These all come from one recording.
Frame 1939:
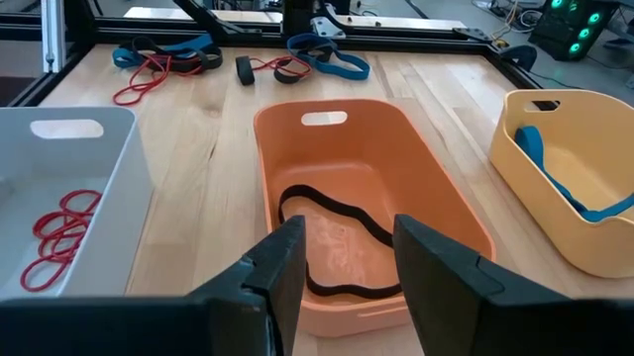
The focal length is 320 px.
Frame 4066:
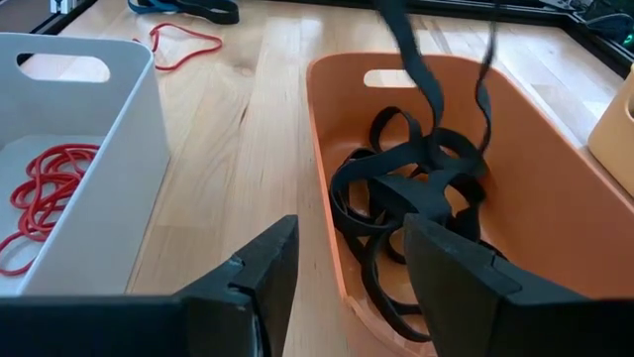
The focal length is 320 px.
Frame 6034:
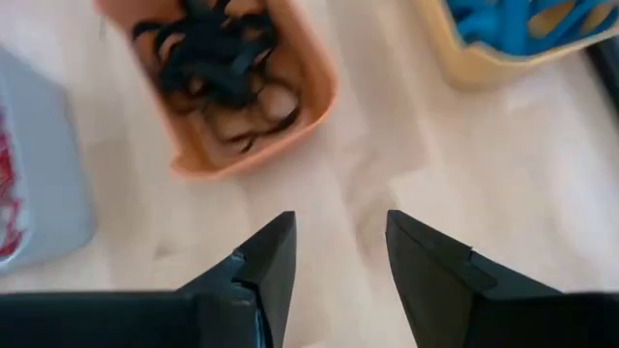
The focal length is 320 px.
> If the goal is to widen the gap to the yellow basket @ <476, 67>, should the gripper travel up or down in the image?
down
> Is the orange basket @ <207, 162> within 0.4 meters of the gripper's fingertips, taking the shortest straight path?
yep
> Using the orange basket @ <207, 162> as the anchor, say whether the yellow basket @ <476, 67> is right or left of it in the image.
right
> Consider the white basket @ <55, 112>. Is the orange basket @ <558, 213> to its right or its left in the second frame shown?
right
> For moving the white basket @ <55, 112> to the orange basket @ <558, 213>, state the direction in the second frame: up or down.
down
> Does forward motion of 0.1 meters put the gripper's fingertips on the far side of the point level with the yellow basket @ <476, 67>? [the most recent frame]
nope
